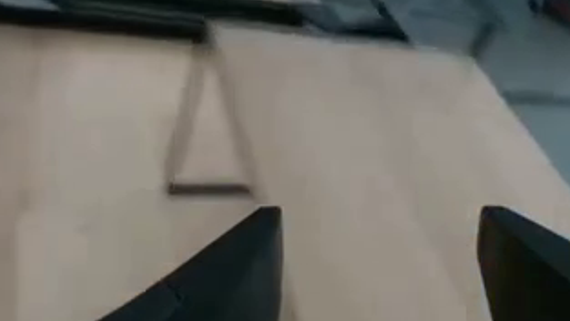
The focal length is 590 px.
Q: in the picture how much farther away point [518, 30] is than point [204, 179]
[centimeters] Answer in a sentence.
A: Seen from the camera, point [518, 30] lies further off than point [204, 179] by about 250.6 centimetres.
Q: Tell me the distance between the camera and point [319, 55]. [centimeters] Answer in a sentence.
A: The photo places point [319, 55] at a depth of 36.0 centimetres.
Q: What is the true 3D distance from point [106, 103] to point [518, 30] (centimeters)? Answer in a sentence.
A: The distance separating point [106, 103] and point [518, 30] is roughly 289.8 centimetres.
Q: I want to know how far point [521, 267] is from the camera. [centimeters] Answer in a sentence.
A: The depth at point [521, 267] is 8.5 centimetres.
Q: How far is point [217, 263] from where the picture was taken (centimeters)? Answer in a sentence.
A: Point [217, 263] appears at a camera distance of 8.1 centimetres.
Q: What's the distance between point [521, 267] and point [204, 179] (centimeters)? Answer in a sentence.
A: The vector from point [521, 267] to point [204, 179] has a length of 38.6 centimetres.
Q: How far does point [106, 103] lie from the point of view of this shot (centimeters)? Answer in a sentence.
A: The estimated depth of point [106, 103] from the camera is 48.7 centimetres.
